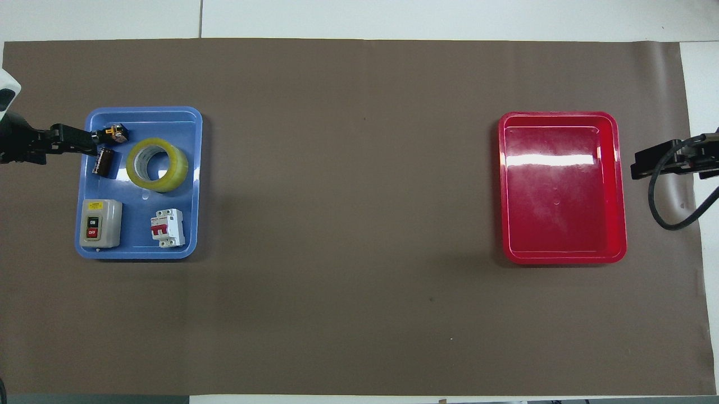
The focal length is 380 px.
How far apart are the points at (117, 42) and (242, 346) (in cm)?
76.2
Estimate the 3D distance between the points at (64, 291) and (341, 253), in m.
0.611
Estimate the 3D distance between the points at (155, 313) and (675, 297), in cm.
112.5
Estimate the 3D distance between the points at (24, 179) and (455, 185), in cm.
97.0
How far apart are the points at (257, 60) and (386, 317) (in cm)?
64.9
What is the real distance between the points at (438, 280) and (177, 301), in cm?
56.2
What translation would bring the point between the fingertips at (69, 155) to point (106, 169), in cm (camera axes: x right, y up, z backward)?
-6.6, -0.7, -19.5
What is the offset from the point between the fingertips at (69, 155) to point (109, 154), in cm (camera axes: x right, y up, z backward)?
-6.2, 2.6, -19.9
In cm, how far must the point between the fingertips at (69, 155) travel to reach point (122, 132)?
22.1
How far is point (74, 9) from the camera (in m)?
0.921
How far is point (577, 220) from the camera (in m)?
0.849
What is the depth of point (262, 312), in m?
0.836
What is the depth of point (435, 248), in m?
0.848
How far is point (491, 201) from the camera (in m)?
0.851
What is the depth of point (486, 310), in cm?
83.6
